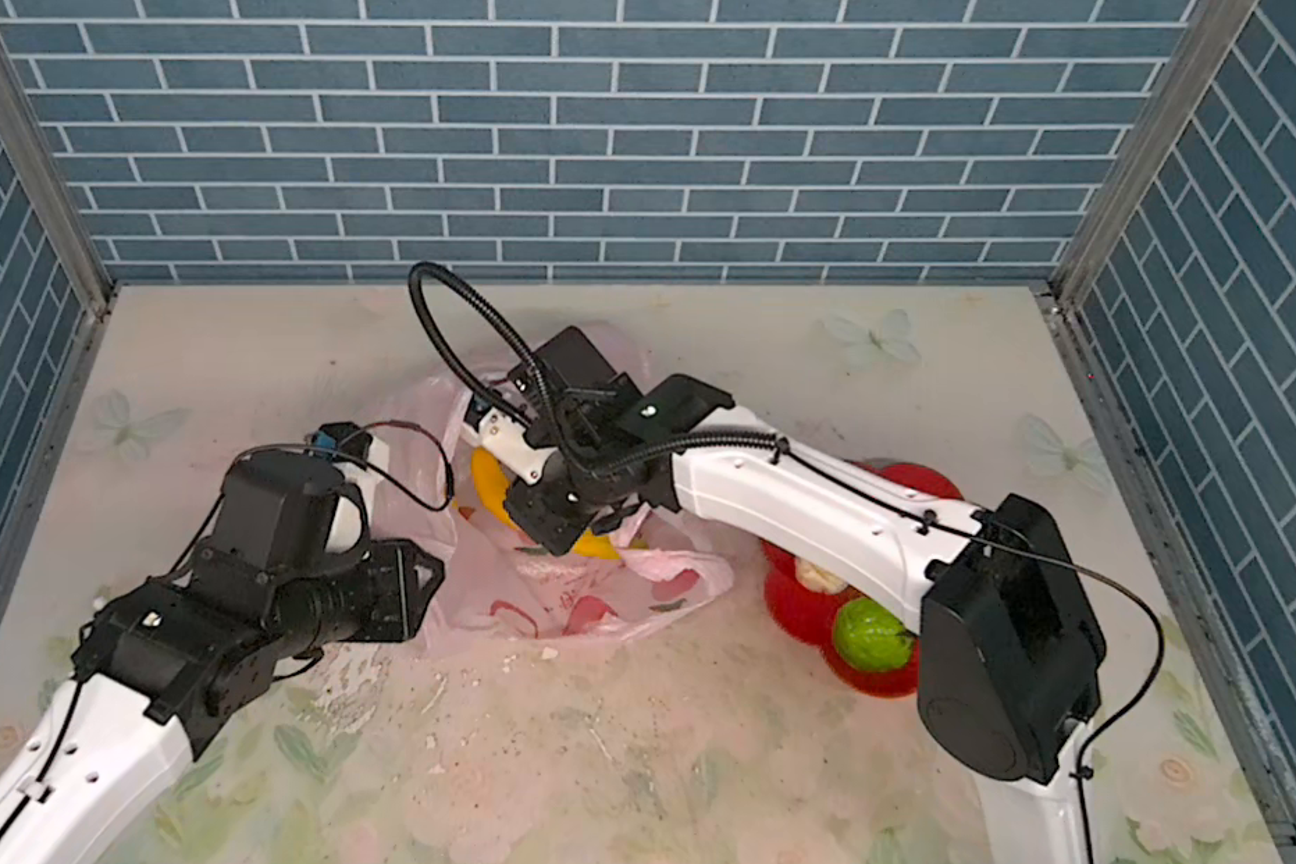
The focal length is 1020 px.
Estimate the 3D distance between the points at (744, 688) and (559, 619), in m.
0.177
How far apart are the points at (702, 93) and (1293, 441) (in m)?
0.630
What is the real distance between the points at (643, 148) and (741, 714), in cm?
59.0
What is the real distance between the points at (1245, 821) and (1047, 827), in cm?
42.8
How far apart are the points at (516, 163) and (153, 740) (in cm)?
78.1
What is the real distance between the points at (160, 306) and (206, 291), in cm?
6.2
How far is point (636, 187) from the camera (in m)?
1.157
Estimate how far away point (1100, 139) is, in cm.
111.6
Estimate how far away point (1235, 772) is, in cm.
87.9
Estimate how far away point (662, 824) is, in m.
0.842
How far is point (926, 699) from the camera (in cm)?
55.2
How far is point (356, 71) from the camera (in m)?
1.046
